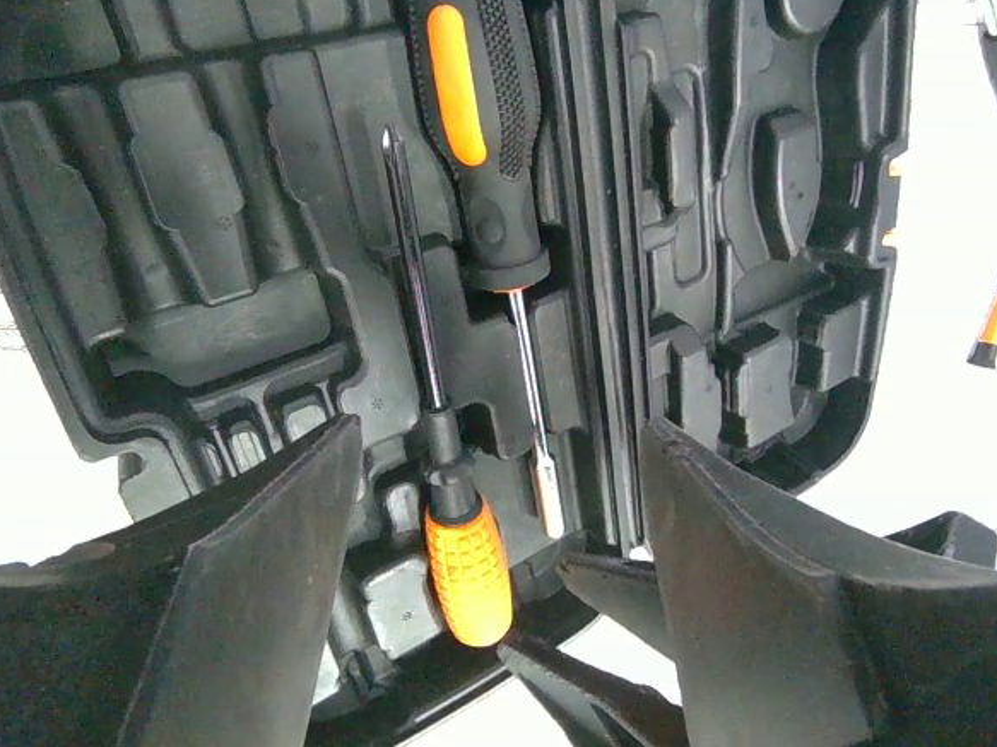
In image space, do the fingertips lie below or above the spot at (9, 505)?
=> above
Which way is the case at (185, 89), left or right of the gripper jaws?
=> left
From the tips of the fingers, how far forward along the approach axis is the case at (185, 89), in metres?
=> 0.053 m
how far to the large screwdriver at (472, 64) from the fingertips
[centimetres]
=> 9.0 cm
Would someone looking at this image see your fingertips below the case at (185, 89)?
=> yes
